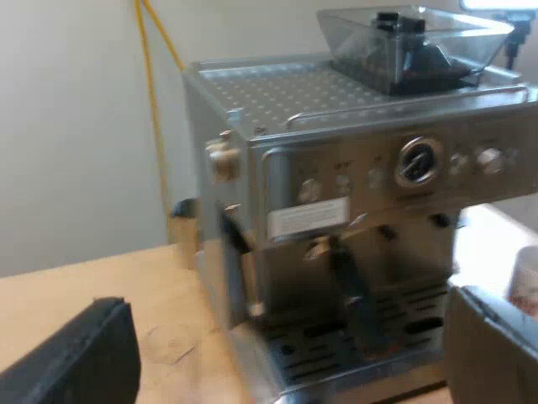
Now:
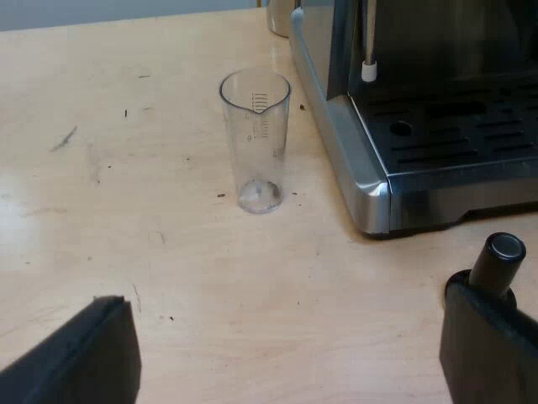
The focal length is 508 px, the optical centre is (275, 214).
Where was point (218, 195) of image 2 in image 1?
out of view
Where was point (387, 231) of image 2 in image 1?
out of view
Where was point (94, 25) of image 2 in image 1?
[27, 276]
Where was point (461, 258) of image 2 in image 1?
out of view
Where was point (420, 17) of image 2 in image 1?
[288, 267]
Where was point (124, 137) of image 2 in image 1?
hidden
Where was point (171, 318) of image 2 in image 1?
out of view
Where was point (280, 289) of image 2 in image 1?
out of view
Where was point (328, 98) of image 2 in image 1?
[229, 329]
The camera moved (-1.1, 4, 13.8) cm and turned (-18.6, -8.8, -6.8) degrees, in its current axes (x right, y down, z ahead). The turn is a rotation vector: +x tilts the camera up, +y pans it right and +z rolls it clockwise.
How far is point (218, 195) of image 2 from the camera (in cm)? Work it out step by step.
In image 1: out of view, so can't triangulate
Estimated depth ≈ 45.1 cm
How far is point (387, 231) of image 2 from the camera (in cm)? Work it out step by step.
In image 1: out of view, so can't triangulate
Estimated depth ≈ 40.2 cm
